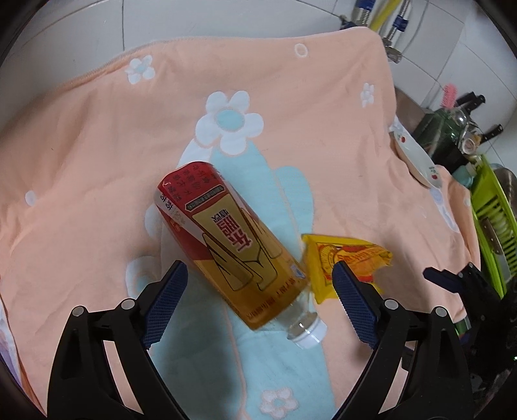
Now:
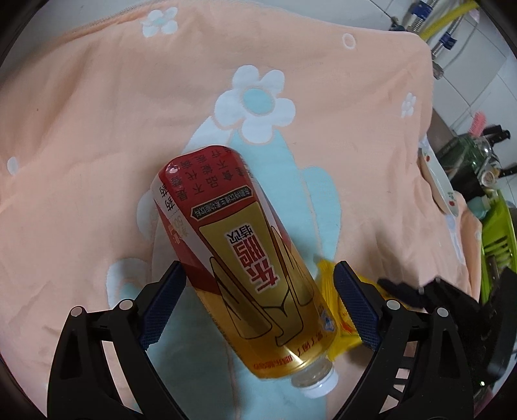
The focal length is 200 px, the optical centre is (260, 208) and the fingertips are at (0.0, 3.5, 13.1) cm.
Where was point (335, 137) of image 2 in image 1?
[302, 137]
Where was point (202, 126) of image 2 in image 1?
[188, 147]
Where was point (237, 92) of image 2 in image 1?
[211, 115]
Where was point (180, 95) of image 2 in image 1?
[166, 125]
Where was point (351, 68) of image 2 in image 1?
[306, 74]
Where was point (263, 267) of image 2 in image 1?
[239, 234]
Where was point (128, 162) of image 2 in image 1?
[133, 183]
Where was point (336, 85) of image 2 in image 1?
[295, 92]
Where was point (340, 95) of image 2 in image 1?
[300, 100]
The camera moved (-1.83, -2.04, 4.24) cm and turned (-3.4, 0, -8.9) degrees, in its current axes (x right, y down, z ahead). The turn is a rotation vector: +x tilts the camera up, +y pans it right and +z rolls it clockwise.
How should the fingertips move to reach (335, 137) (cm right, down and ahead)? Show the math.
In image 1: (302, 137)
Lens distortion: too large to triangulate
Estimated depth ≈ 24.5 cm
Right of the camera ≈ 10.2 cm
Down from the camera ≈ -9.6 cm
From the fingertips = (right, down, depth) - fingertips = (10.2, -9.6, 24.5) - (0.0, 3.5, 13.1) = (10.2, -13.1, 11.4) cm
Between the fingers? no
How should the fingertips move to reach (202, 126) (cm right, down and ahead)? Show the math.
In image 1: (188, 147)
Lens distortion: small
Corrected for the turn = (188, 147) rotated by (3.4, 0, 8.9) degrees = (198, 123)
Disparity in x = 198 - 202 = -4 px, too small to triangulate
Estimated depth ≈ 19.2 cm
Right of the camera ≈ -6.1 cm
Down from the camera ≈ -8.7 cm
From the fingertips = (right, down, depth) - fingertips = (-6.1, -8.7, 19.2) - (0.0, 3.5, 13.1) = (-6.1, -12.2, 6.1) cm
Between the fingers? no
